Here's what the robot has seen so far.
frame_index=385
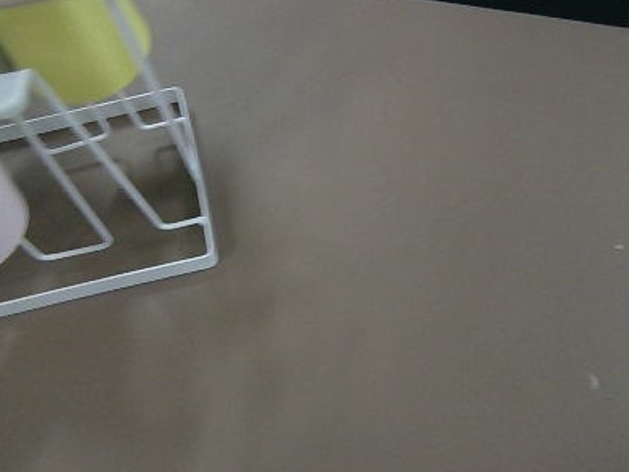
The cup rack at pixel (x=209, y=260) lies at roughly 447 mm from the camera.
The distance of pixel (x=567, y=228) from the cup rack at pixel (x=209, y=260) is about 215 mm.
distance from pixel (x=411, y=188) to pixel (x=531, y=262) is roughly 87 mm
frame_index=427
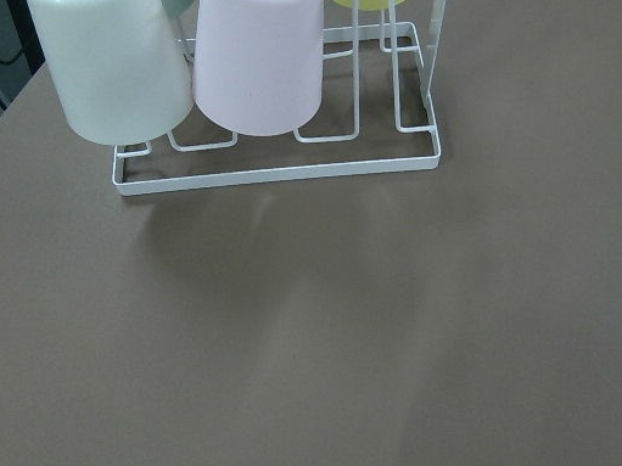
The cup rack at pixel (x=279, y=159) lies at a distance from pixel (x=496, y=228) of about 159 mm.
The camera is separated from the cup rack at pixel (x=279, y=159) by 410 mm.
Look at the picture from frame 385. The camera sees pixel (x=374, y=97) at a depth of 500 mm.
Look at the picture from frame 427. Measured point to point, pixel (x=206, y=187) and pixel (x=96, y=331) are 119 mm apart.
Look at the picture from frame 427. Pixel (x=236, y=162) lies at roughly 410 mm from the camera.
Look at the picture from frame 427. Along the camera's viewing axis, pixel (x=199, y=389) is 339 mm out.
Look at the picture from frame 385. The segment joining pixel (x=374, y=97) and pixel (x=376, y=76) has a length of 18 mm.
